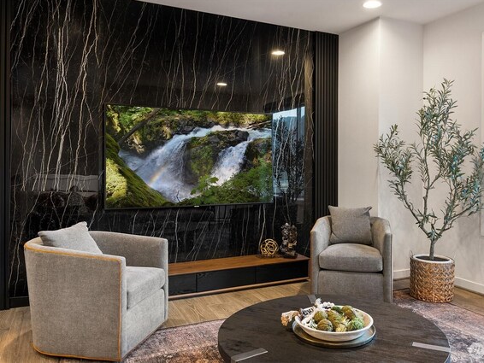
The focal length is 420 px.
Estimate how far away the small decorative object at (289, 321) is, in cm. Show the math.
Edges: (280, 316), (300, 316)
True size ≈ 10.2 cm
Apparent size = 300 - 280 = 20 px
Distance from the camera = focal length × true size / apparent size = 420 × 10.2 / 20 = 214.2 cm
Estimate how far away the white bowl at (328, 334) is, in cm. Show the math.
Edges: (303, 331), (373, 321)
True size ≈ 33.1 cm
Apparent size = √((373 - 303)² + (331 - 321)²) = 71 px
Distance from the camera = focal length × true size / apparent size = 420 × 33.1 / 71 = 195.8 cm
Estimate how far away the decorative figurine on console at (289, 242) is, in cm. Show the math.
Edges: (288, 222), (287, 257)
True size ≈ 37.8 cm
Apparent size = √((288 - 287)² + (257 - 222)²) = 35 px
Distance from the camera = focal length × true size / apparent size = 420 × 37.8 / 35 = 453.6 cm
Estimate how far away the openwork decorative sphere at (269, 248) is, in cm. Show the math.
Edges: (259, 248), (278, 248)
True size ≈ 20.6 cm
Apparent size = 278 - 259 = 19 px
Distance from the camera = focal length × true size / apparent size = 420 × 20.6 / 19 = 455.4 cm
